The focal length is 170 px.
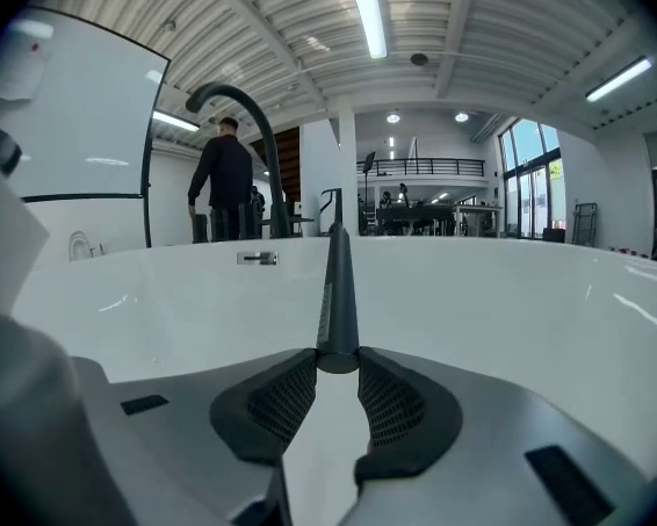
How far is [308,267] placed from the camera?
322 millimetres

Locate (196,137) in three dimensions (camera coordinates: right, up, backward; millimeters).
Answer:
(-2989, 2780, -2882)

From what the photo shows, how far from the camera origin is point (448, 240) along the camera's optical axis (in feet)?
0.823

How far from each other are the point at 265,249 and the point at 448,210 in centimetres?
239.2

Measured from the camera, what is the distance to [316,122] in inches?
129.08

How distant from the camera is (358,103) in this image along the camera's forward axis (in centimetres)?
226.0

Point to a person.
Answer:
[222, 189]

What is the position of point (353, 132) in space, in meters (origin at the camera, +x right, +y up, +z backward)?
(0.387, 2.127, -2.437)

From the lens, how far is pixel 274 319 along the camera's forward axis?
0.357 metres

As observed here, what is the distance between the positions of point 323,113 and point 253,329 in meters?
3.486

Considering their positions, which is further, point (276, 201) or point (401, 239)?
point (276, 201)

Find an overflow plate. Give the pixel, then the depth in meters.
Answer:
[257, 258], 0.352 meters

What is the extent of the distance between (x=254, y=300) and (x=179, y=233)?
449.4cm

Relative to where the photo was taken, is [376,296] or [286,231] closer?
[376,296]

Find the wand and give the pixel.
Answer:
[338, 294]

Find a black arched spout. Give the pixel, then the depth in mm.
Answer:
(271,157), 330 mm

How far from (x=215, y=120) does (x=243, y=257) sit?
11.300ft

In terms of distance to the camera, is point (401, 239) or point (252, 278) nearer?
point (401, 239)

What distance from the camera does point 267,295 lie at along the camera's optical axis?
0.356 m

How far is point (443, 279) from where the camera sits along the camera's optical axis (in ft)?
0.851

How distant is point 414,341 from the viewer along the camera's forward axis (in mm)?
295
